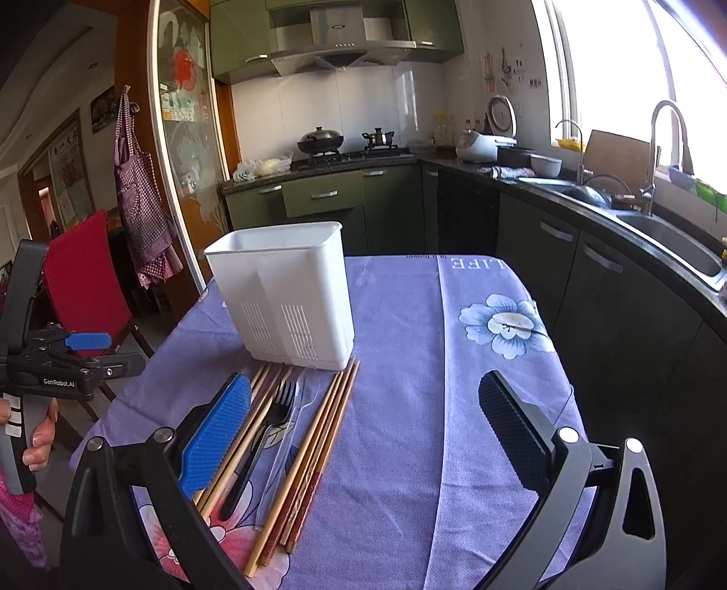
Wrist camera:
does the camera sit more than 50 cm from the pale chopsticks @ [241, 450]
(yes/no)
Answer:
No
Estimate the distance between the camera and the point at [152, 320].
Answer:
~181 cm
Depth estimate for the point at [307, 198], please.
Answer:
~153 cm
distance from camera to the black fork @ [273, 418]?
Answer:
~26 cm
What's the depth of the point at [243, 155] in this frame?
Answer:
~186 cm
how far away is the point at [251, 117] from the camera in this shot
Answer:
~171 cm
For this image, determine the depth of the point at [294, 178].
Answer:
~153 cm
